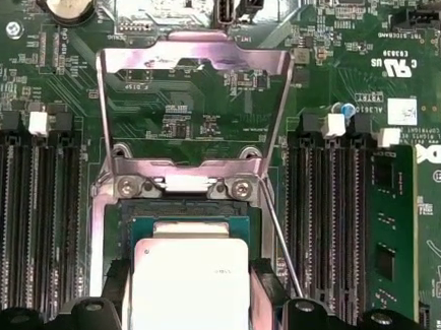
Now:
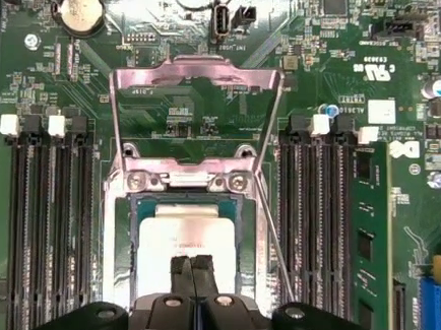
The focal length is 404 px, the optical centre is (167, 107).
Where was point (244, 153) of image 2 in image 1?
[249, 156]
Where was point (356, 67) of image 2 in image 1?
[374, 62]
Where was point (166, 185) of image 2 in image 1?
[161, 190]
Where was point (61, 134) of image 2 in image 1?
[43, 132]
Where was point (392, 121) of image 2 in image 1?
[414, 122]
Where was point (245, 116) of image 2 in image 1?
[250, 115]
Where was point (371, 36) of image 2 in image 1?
[391, 27]
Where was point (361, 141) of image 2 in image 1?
[381, 144]
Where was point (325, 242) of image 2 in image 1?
[339, 256]
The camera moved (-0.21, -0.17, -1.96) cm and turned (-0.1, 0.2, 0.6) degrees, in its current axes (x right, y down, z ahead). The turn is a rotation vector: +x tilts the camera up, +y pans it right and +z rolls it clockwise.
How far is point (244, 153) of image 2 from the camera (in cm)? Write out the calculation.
In image 1: (249, 156)
Lens distortion: small
Without the rotation = (249, 156) rotated by (0.1, -0.2, -0.6) degrees = (248, 154)
Parallax in x = 248 - 244 = 4 px, too small to triangulate
Depth by eye ≈ 19.2 cm
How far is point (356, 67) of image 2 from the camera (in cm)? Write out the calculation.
In image 1: (374, 62)
Lens distortion: small
Without the rotation = (374, 62) rotated by (0.1, -0.2, -0.6) degrees = (372, 59)
Parallax in x = 372 - 356 = 16 px
Pixels from centre = 372 - 167 = 205 px
Depth = (focal length * move right - pixels from centre * move ahead) / parallax = (404 * (-0.21) - 205 * (-1.96)) / 16 = (-84.84 - (-401.8)) / 16 = 316.96 / 16 = 19.8 cm
